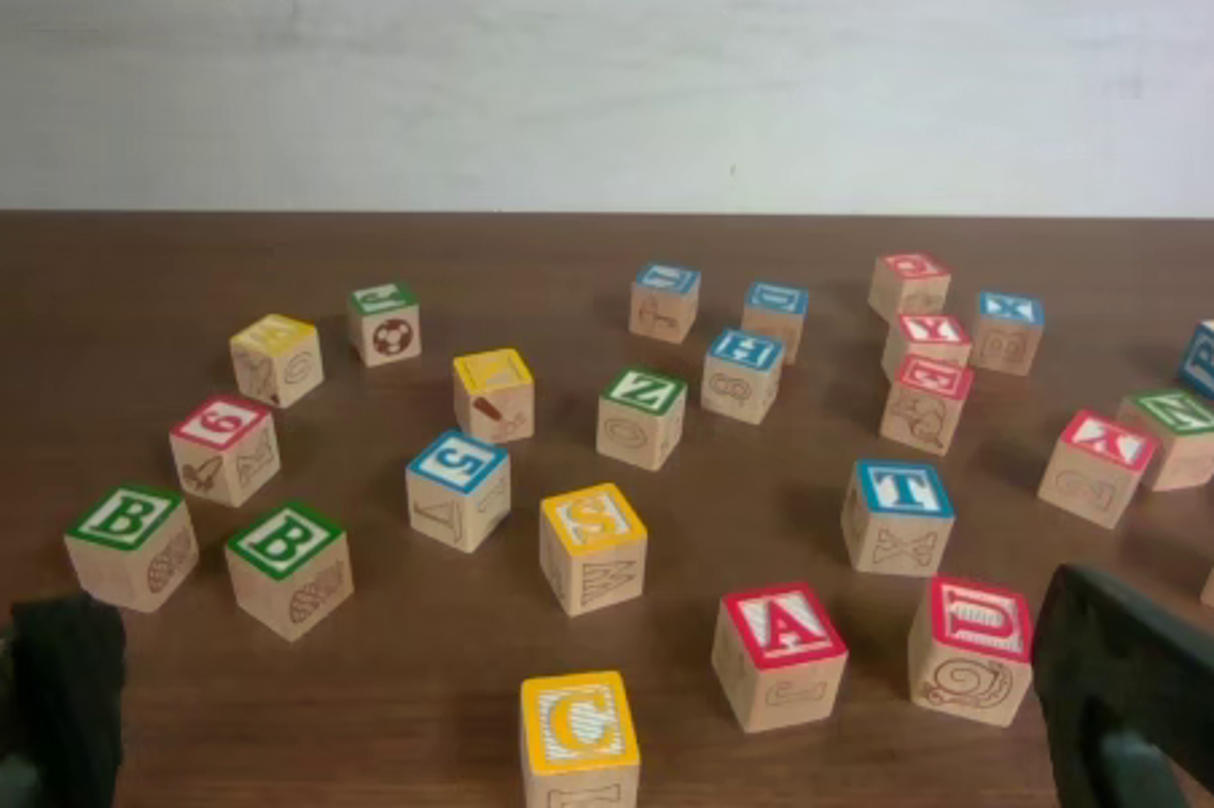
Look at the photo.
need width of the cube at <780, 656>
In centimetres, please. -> ~4.1cm
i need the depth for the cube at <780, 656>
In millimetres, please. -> ~259mm
